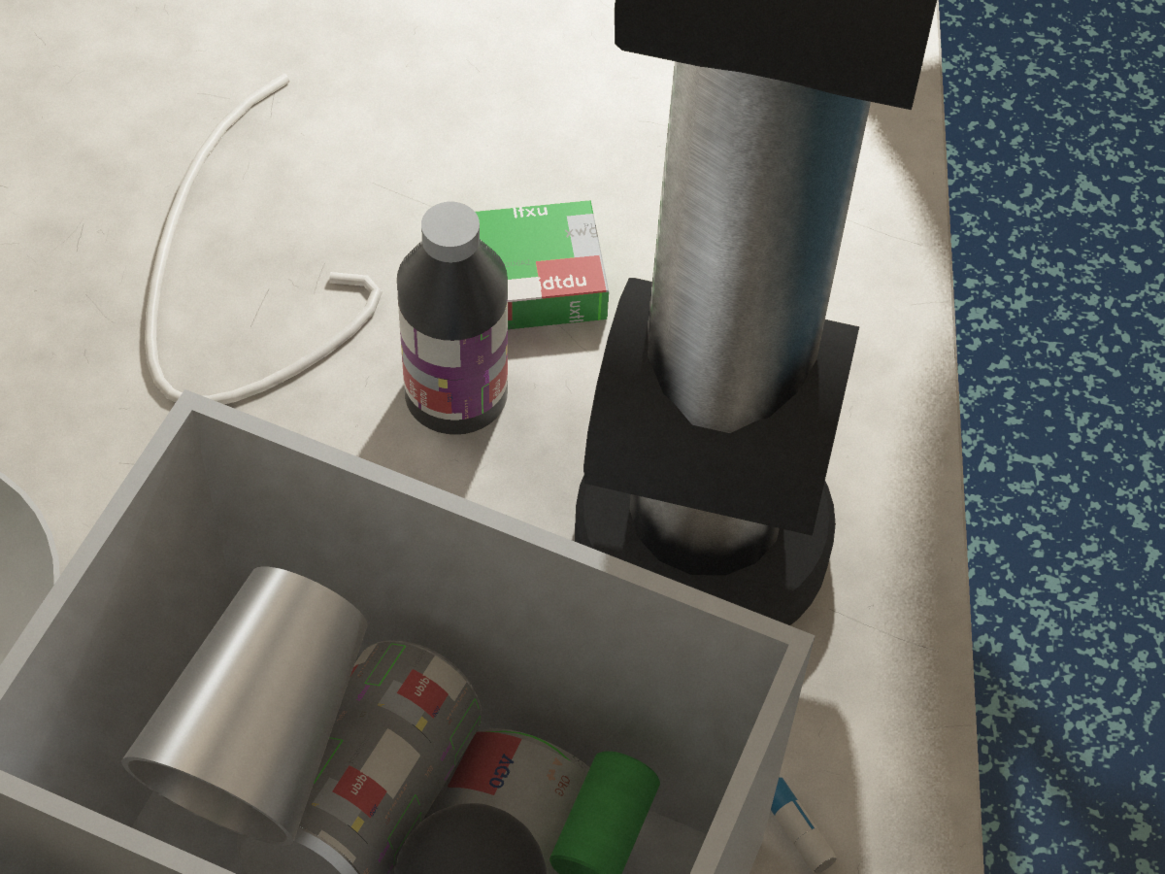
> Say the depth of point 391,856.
93 centimetres
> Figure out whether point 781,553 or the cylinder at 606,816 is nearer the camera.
the cylinder at 606,816
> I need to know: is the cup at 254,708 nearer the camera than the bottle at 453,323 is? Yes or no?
yes
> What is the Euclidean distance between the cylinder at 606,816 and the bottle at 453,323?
29 centimetres
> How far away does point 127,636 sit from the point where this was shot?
96 centimetres
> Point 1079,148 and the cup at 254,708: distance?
169 centimetres
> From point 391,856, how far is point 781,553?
29 centimetres
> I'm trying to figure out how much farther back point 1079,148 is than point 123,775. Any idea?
133 centimetres
